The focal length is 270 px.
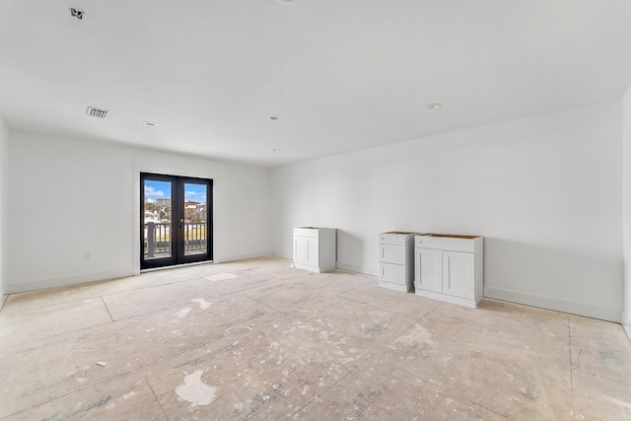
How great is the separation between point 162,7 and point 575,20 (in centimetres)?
265

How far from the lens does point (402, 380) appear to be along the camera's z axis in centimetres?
201

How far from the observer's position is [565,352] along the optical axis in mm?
2396

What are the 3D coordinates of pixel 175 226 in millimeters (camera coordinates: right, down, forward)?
(-3041, 341, 5871)

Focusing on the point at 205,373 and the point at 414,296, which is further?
the point at 414,296

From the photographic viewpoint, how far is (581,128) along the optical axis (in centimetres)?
324

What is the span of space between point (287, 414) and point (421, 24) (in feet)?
8.78

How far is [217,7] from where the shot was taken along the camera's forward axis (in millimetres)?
1676

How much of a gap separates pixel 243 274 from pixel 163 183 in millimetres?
2613

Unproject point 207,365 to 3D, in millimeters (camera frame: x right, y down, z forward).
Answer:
(-877, 1257, 2203)

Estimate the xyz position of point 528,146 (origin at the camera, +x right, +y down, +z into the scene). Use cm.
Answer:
(280, -84, 356)

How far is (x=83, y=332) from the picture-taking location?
2785 millimetres

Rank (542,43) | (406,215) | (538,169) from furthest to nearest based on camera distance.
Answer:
(406,215)
(538,169)
(542,43)

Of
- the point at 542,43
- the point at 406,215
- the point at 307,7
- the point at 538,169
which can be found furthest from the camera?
the point at 406,215

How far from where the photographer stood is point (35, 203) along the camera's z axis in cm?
426

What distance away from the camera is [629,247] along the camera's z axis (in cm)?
274

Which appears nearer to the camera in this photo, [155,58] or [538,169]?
[155,58]

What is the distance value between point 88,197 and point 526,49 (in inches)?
247

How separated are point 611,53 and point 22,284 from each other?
7503 millimetres

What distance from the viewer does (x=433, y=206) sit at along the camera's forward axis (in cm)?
443

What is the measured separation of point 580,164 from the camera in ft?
10.6

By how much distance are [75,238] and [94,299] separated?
1468mm

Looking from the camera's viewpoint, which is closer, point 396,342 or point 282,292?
point 396,342
